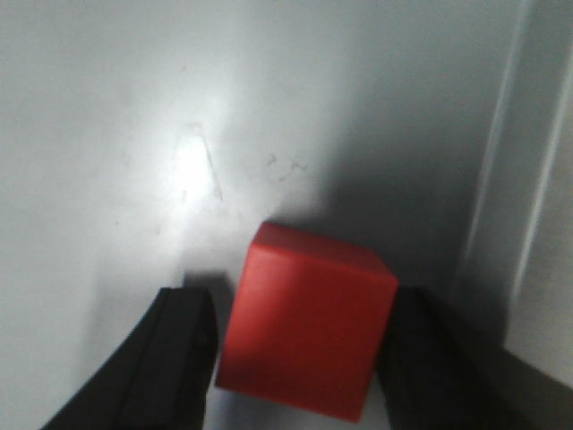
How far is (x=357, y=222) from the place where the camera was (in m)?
0.137

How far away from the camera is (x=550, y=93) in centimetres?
12.0

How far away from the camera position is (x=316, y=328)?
10.1 cm

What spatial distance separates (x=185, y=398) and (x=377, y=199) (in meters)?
0.081

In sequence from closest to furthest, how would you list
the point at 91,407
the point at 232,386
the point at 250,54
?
1. the point at 91,407
2. the point at 232,386
3. the point at 250,54

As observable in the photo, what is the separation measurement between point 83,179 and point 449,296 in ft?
0.391

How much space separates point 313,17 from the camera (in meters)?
0.133

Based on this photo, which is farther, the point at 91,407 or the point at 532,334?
the point at 532,334

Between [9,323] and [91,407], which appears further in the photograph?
[9,323]

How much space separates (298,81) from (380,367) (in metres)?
0.083

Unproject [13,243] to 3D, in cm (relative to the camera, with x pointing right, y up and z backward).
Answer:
(-8.7, -1.3, -14.1)

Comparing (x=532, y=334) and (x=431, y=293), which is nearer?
(x=431, y=293)

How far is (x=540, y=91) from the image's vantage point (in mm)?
123

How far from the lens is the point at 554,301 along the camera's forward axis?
14.0cm

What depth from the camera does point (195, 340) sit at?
94mm

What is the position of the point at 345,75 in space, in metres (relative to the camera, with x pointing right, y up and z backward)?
(0.017, 0.038, -0.134)

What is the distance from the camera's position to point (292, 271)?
101 millimetres

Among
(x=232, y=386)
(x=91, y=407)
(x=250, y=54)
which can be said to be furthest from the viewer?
(x=250, y=54)

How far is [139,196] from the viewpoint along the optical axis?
0.139 metres

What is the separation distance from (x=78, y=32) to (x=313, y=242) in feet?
0.311

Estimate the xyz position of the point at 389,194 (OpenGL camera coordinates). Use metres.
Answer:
(0.031, 0.002, -0.136)

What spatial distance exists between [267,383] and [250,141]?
7.0 cm

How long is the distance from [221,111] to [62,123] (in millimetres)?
49
